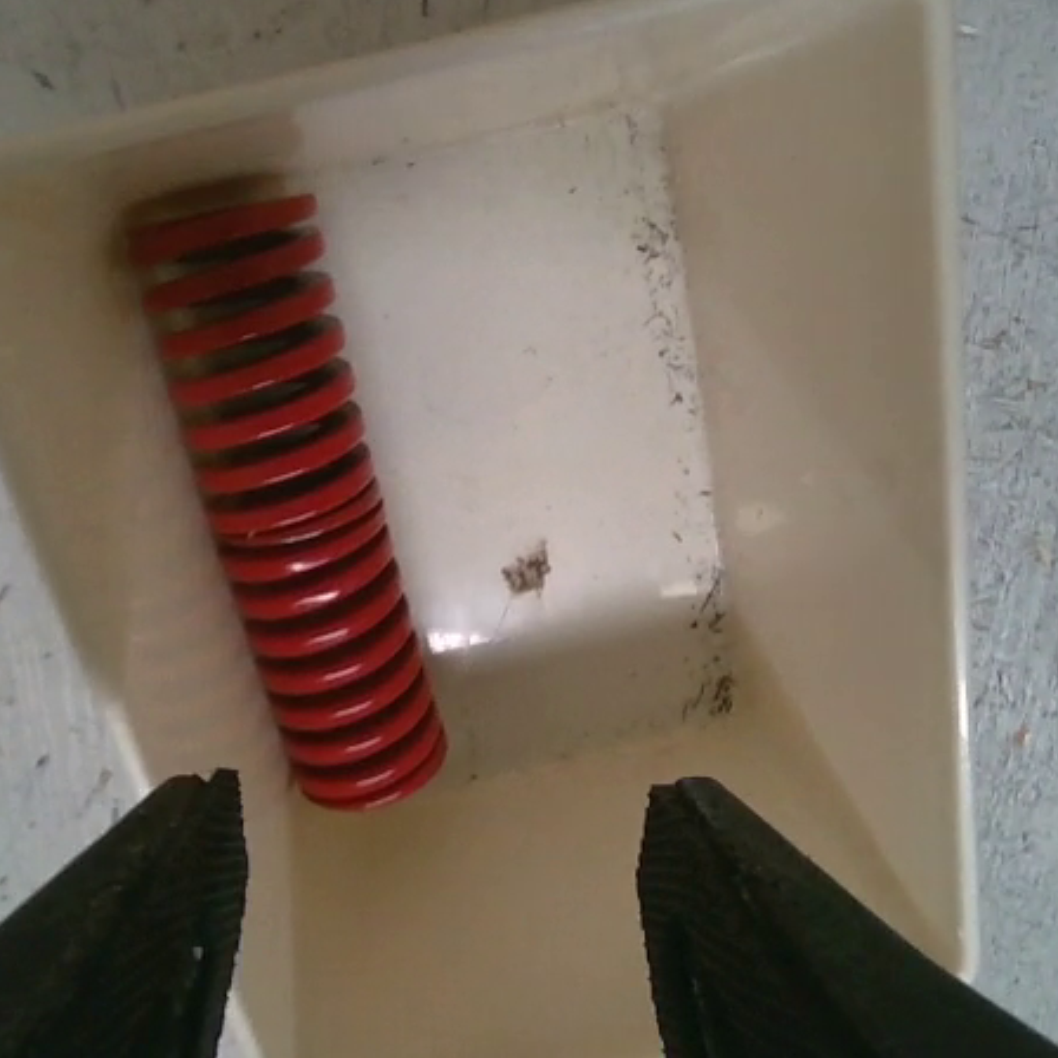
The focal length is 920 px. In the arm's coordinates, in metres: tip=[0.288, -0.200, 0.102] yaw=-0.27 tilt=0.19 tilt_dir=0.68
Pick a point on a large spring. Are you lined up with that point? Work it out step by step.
Large spring: at (286, 497)
Spot straight below the gripper: (410, 581)
Offset right in the picture ≈ -0.020 m
Offset up in the picture ≈ 0.019 m
Picture right, in the arm's axes = (cos(yaw), sin(yaw)) = (cos(-0.27), sin(-0.27)) = (0.964, -0.267)
Picture up, in the arm's axes = (-sin(yaw), cos(yaw)) = (0.267, 0.964)
Move = offset right × picture right + offset up × picture up = -0.020 × (0.964, -0.267) + 0.019 × (0.267, 0.964) = (-0.014, 0.024) m
Goal = tip + move = (0.288, -0.200) + (-0.014, 0.024) = (0.274, -0.176) m
Distance to move = √((-0.014)² + 0.024²) = 0.028 m
Lined up (within 0.02 m)? 0.028 ≥ 0.02, so no
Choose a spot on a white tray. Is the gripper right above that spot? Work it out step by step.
White tray: at (846, 402)
Spot straight below the gripper: (410, 581)
Offset right in the picture ≈ 0.058 m
Offset up in the picture ≈ 0.037 m
Picture right, in the arm's axes = (cos(yaw), sin(yaw)) = (cos(-0.27), sin(-0.27)) = (0.964, -0.267)
Picture up, in the arm's axes = (-sin(yaw), cos(yaw)) = (0.267, 0.964)
Move = offset right × picture right + offset up × picture up = 0.058 × (0.964, -0.267) + 0.037 × (0.267, 0.964) = (0.066, 0.020) m
Goal = tip + move = (0.288, -0.200) + (0.066, 0.020) = (0.354, -0.180) m
Distance to move = √(0.066² + 0.020²) = 0.069 m
Lined up (within 0.02 m)? 0.069 ≥ 0.02, so no
